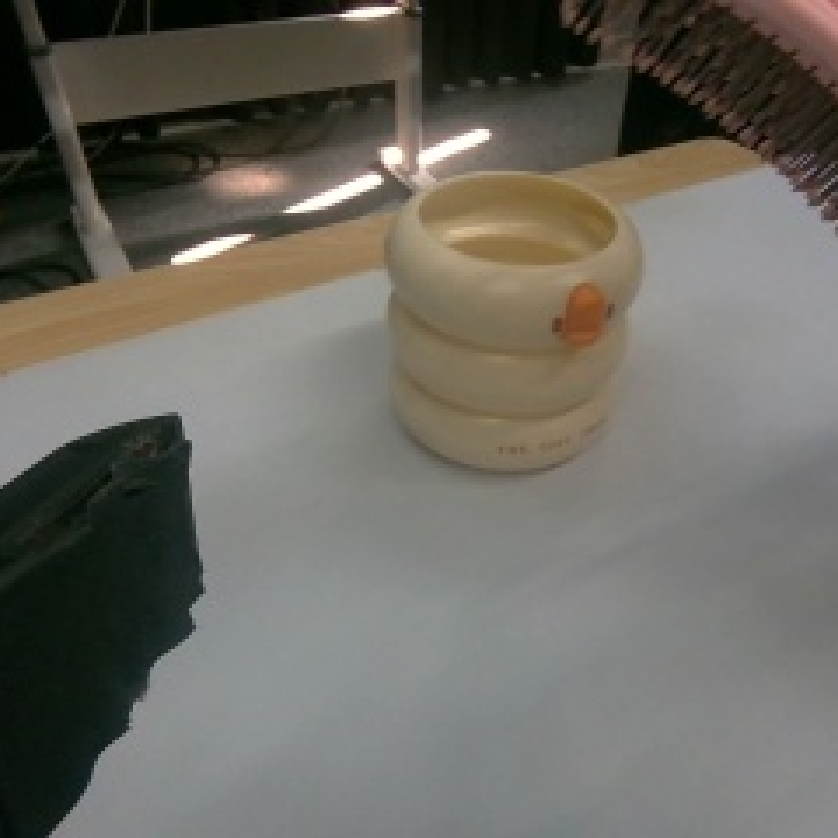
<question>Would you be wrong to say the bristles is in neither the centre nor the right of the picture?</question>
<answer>Yes</answer>
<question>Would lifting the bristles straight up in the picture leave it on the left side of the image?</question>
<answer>No</answer>
